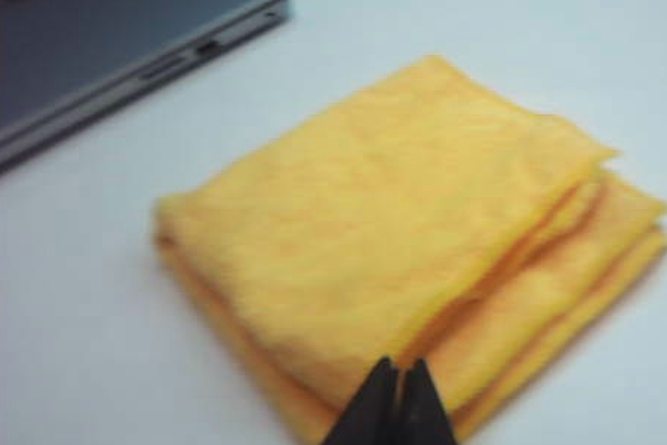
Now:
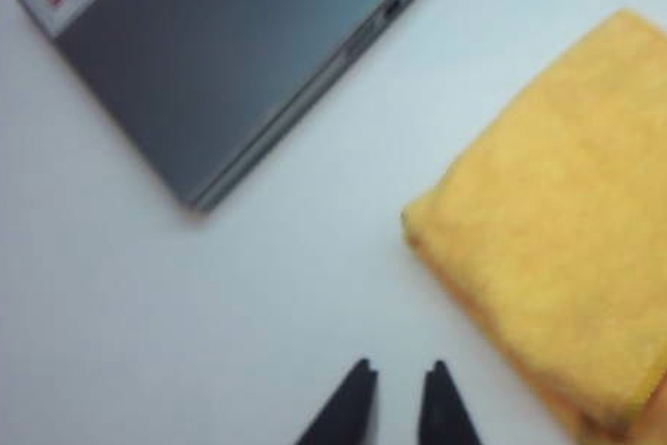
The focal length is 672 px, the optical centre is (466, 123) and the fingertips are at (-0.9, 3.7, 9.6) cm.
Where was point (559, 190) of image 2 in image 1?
[338, 190]
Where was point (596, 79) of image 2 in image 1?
[397, 106]
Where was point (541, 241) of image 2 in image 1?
[308, 227]
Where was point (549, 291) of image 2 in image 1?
[304, 270]
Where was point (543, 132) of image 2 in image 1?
[334, 144]
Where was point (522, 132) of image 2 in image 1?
[313, 142]
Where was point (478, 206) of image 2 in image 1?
[247, 196]
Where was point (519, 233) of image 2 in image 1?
[285, 220]
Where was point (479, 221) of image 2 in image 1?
[244, 208]
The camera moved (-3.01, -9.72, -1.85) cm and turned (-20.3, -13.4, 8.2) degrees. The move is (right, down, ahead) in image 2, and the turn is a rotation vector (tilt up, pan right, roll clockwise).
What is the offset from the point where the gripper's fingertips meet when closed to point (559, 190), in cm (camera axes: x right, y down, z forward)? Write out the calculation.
Same point in image 1: (338, 190)
Lens distortion: small
Without the rotation = (338, 190) rotated by (20.3, 13.4, -8.2) degrees = (490, -45)
Parallax in y = -45 - 190 = -235 px
Pixels from centre = -45 - 123 = -168 px
Depth = (focal length * move down - pixels from centre * move ahead) / parallax = (672 * (-9.72) - (-168) * (-1.85)) / (-235) = (-6531.84 - 310.8) / (-235) = -6842.64 / (-235) = 29.1 cm
Right of the camera = (x - centre x) * depth / focal length = (559 - 466) * 29.1 / 672 = 4.0 cm
Down from the camera = (y - centre y) * depth / focal length = (190 - 123) * 29.1 / 672 = 2.9 cm
Offset = (right, down, depth) - fingertips = (4.0, 2.9, 29.1) - (-0.9, 3.7, 9.6) = (4.9, -0.8, 19.5) cm
Between the fingers? no
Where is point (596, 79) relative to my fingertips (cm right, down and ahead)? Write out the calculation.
Same point in image 1: (397, 106)
Lens distortion: small
Without the rotation = (397, 106) rotated by (20.3, 13.4, -8.2) degrees = (537, -146)
Parallax in y = -146 - 79 = -225 px
Pixels from centre = -146 - 123 = -269 px
Depth = (focal length * move down - pixels from centre * move ahead) / parallax = (672 * (-9.72) - (-269) * (-1.85)) / (-225) = (-6531.84 - 497.65) / (-225) = -7029.49 / (-225) = 31.2 cm
Right of the camera = (x - centre x) * depth / focal length = (596 - 466) * 31.2 / 672 = 6.0 cm
Down from the camera = (y - centre y) * depth / focal length = (79 - 123) * 31.2 / 672 = -2.0 cm
Offset = (right, down, depth) - fingertips = (6.0, -2.0, 31.2) - (-0.9, 3.7, 9.6) = (6.9, -5.7, 21.6) cm
Between the fingers? no
